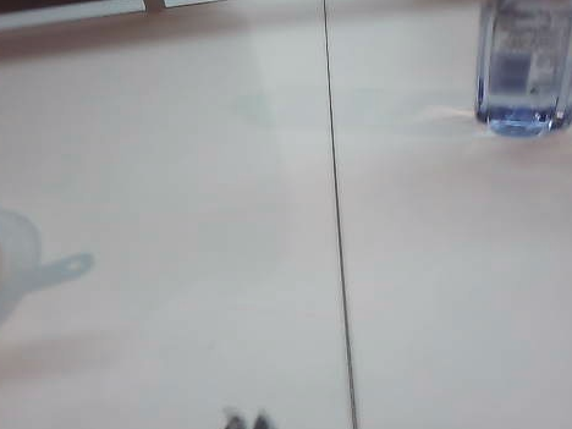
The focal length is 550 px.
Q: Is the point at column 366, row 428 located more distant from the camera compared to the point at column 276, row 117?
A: No.
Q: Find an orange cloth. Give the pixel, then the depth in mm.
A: This image doesn't seem to have an orange cloth in it.
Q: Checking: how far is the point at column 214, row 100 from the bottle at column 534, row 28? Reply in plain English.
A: Roughly 247 millimeters in a straight line.
